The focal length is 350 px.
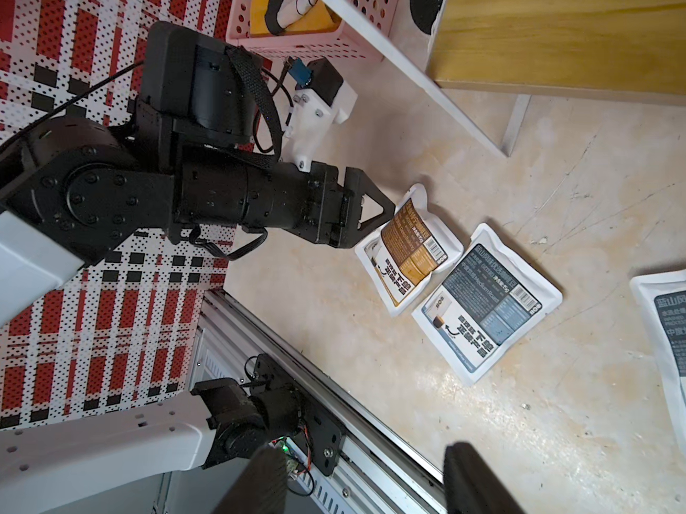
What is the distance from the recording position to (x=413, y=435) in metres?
0.389

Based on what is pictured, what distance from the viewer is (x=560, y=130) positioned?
31.2 centimetres

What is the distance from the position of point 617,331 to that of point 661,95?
7.68 inches

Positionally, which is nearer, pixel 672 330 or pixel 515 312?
pixel 672 330

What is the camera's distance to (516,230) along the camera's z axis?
33.3 cm

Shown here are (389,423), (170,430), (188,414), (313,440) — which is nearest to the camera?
(170,430)

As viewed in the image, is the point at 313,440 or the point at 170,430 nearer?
the point at 170,430

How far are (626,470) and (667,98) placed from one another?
0.864ft

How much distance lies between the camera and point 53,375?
0.578 meters

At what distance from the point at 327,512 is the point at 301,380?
16.5 centimetres

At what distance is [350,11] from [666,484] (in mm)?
363

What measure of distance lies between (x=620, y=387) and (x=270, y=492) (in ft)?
1.002

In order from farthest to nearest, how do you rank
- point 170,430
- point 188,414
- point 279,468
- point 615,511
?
1. point 188,414
2. point 170,430
3. point 615,511
4. point 279,468

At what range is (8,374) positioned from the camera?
1.759 ft

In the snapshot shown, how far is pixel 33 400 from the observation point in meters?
0.568

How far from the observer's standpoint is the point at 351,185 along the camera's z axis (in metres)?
0.318

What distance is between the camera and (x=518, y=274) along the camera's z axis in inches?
12.69

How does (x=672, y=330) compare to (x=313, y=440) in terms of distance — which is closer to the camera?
(x=672, y=330)

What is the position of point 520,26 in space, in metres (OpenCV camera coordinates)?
(0.094, -0.113, 0.186)

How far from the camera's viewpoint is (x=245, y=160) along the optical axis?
0.280m

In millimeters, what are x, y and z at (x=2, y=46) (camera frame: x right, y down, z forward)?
(-399, -229, 444)

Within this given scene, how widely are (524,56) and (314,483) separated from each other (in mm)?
510

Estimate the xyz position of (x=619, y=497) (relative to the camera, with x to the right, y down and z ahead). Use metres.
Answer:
(0.221, 0.179, 0.262)
